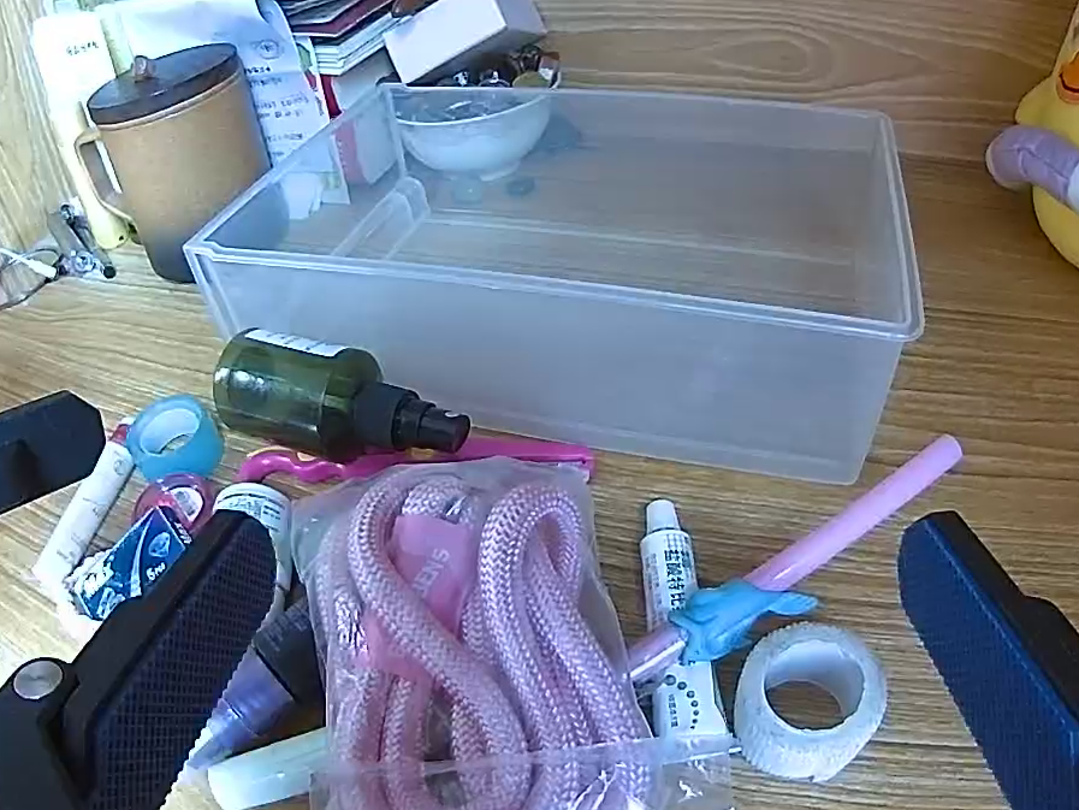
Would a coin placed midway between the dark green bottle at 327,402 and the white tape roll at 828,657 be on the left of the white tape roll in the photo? Yes
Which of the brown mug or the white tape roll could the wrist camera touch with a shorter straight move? The white tape roll
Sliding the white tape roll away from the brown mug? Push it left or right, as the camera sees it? Right
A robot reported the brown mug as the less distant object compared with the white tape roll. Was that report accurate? No
